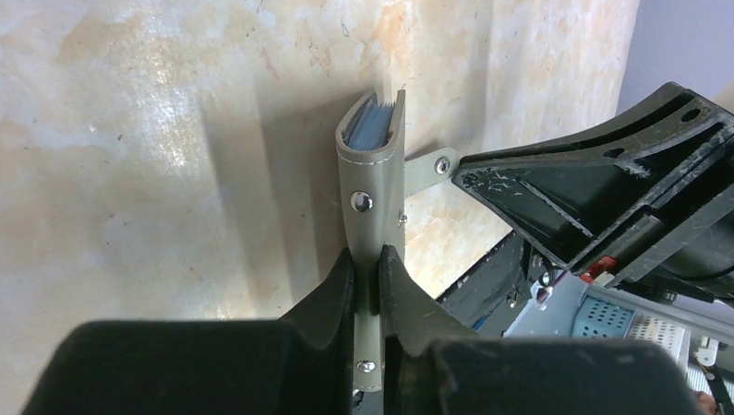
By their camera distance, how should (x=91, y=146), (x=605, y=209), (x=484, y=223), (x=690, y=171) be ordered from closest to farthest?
(x=91, y=146) → (x=690, y=171) → (x=605, y=209) → (x=484, y=223)

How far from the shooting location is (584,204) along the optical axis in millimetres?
201

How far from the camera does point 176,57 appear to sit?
11.3cm

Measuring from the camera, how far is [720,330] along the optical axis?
0.64 m

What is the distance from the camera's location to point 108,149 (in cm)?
10.5

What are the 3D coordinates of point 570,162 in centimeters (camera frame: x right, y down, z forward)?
(9.7, -2.2, 19.0)

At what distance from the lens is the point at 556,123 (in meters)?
0.39

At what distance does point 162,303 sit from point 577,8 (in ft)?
1.32

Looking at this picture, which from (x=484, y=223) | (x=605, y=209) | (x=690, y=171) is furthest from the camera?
(x=484, y=223)

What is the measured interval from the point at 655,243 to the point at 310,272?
16.2 cm

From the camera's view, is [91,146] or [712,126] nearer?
[91,146]

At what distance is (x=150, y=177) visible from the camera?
0.12m

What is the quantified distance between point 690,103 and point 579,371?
209 mm

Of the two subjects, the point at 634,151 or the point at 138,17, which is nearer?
the point at 138,17

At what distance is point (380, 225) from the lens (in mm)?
122

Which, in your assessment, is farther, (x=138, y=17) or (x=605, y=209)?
(x=605, y=209)

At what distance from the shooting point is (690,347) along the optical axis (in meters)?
0.03

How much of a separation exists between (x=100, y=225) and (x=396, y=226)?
9.0 centimetres

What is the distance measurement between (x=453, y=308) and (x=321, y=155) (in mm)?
96

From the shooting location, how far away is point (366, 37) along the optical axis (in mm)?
167

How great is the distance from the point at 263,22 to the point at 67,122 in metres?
0.07

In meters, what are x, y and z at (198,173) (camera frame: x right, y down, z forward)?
(-0.053, -0.011, 0.127)

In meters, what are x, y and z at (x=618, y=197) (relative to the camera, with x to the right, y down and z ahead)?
(0.121, -0.005, 0.190)
